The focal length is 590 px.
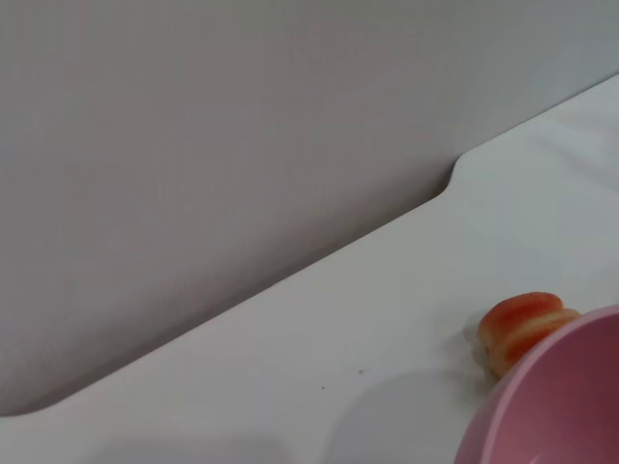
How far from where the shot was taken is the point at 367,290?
1.234 ft

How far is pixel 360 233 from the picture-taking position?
1.490 feet

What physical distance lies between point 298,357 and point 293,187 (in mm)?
103

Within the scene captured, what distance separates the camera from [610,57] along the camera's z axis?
1.793ft

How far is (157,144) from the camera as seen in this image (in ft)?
0.906

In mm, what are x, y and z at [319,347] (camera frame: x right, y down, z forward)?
(10, 66, 344)

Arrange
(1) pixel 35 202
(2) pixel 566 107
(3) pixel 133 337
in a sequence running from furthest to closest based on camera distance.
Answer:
1. (2) pixel 566 107
2. (3) pixel 133 337
3. (1) pixel 35 202

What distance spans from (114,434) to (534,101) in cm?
41.4

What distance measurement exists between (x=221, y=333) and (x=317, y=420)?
0.256 feet

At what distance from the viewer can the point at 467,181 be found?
45.7 centimetres

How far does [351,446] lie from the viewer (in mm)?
304

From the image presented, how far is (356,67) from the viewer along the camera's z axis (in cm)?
33.0

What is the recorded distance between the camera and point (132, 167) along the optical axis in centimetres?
27.6

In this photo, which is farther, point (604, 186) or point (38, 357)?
point (604, 186)

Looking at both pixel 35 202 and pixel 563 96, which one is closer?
pixel 35 202

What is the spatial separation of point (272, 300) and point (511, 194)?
20.7cm

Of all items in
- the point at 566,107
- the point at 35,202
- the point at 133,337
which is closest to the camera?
the point at 35,202

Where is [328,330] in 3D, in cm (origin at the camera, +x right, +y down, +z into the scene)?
(1.5, 5.7, 35.3)

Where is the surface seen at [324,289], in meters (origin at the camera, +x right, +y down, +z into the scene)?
(0.014, 0.035, 0.375)

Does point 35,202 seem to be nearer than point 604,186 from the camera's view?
Yes

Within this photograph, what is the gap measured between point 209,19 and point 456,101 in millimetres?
227

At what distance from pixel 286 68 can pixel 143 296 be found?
0.152 metres

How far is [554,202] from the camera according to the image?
445mm
